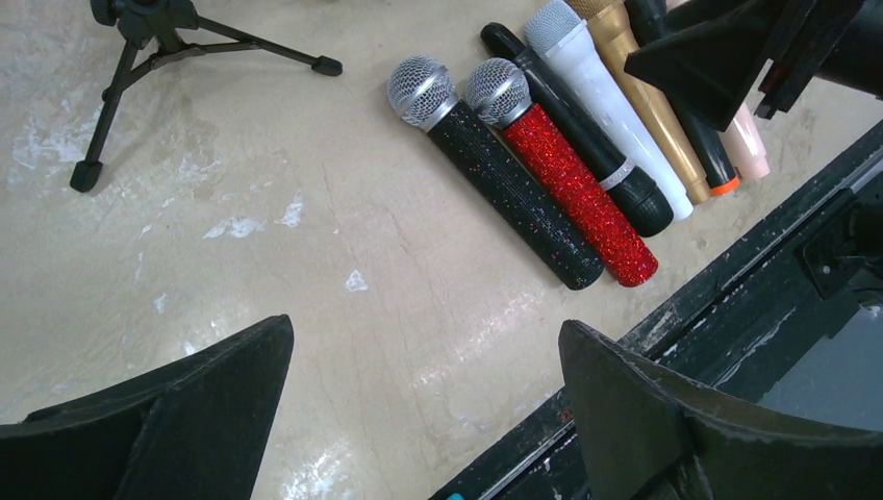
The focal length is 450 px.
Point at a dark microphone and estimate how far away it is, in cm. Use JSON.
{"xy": [421, 91], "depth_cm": 32.4}
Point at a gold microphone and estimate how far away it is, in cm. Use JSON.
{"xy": [648, 101], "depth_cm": 41.3}
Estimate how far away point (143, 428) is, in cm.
7.4
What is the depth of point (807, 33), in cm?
22.2
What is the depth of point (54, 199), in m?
0.290
